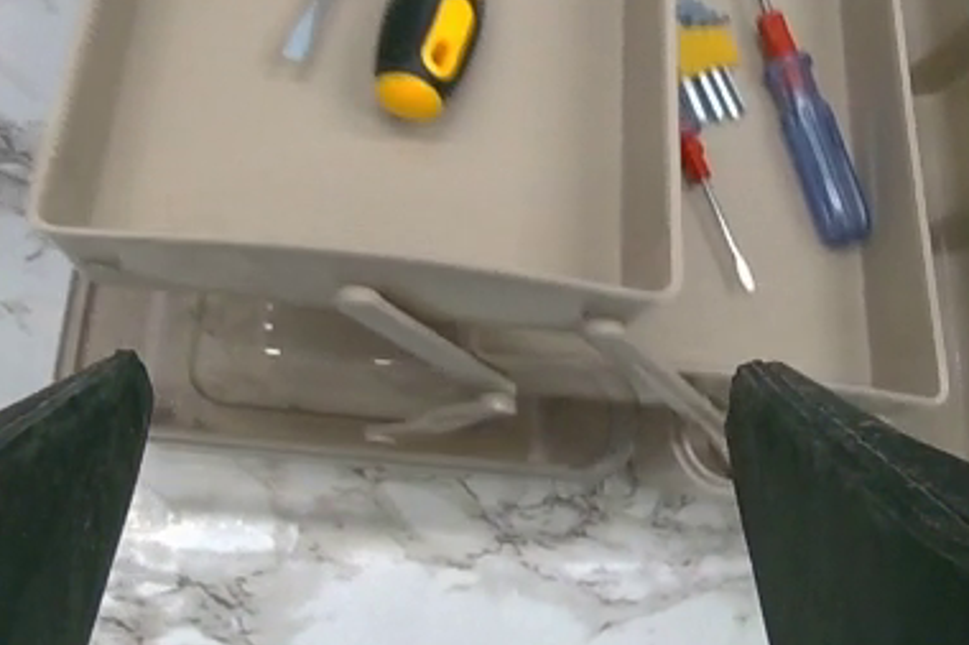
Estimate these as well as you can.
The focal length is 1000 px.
What is the separation between the fingertips and the red-and-blue screwdriver seen at column 830, row 187? Reply in plain English.
Answer: About 291 millimetres.
how far r the fingers from the yellow-handled screwdriver seen at column 434, row 14
Reply in plain English.
Answer: Something like 175 millimetres.
